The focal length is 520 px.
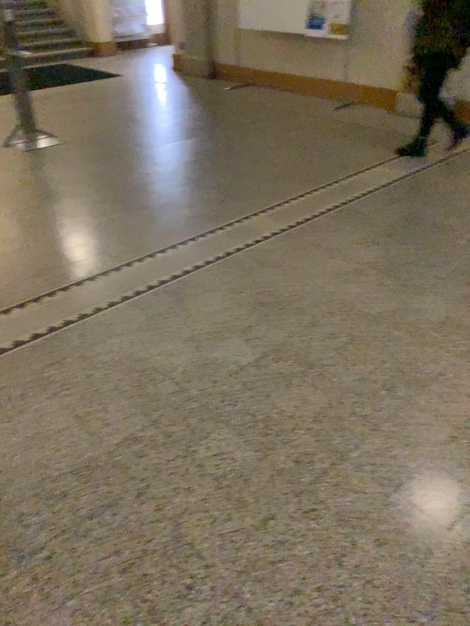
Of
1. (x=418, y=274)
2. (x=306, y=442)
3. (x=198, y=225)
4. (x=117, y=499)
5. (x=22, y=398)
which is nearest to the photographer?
(x=117, y=499)

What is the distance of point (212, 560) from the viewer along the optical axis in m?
1.51

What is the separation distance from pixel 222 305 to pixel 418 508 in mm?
1379

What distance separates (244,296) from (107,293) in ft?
2.44

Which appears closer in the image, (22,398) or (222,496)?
(222,496)

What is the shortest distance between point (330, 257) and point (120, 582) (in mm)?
2164

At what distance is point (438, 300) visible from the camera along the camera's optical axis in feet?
8.78

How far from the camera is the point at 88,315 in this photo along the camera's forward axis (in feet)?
8.63

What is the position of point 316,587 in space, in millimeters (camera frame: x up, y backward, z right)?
(-782, -1442, 228)

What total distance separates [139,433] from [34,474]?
38 centimetres

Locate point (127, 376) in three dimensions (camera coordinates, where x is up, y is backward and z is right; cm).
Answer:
(-30, -222, -46)

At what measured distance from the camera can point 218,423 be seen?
198cm

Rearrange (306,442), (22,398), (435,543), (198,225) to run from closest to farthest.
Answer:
(435,543) → (306,442) → (22,398) → (198,225)

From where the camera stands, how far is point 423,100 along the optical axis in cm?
426

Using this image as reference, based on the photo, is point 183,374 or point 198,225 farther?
point 198,225

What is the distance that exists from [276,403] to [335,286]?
3.21 ft

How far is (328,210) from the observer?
3.70 meters

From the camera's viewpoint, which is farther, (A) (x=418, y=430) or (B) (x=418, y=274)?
(B) (x=418, y=274)

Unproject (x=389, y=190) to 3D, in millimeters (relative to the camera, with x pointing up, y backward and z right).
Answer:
(891, -3992, 1197)

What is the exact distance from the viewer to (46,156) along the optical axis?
4.86 meters

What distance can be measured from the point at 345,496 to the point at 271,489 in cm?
24

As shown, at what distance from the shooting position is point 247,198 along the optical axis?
3.93 metres

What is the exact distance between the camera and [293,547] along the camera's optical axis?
1542 millimetres
